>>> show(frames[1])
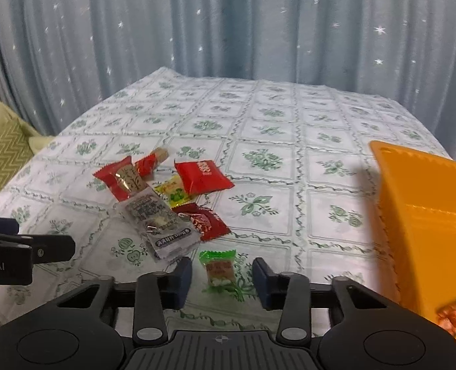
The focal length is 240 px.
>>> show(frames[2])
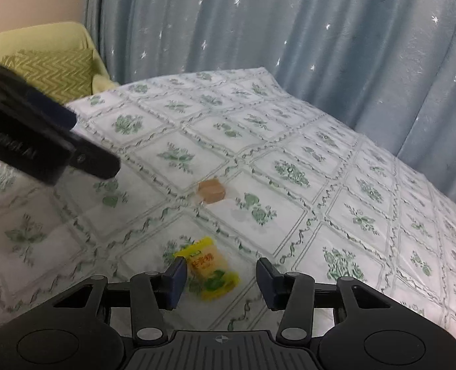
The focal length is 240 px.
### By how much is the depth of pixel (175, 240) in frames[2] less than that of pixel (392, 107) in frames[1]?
14.1 inches

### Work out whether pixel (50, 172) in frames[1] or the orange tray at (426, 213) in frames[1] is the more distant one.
pixel (50, 172) in frames[1]

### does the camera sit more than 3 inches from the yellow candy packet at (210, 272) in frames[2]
yep

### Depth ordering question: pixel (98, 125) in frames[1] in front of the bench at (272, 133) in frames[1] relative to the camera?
nope

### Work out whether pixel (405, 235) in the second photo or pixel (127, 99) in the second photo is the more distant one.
pixel (127, 99) in the second photo

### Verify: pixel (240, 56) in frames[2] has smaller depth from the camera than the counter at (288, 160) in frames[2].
nope

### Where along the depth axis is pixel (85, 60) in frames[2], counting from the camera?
33.5 inches

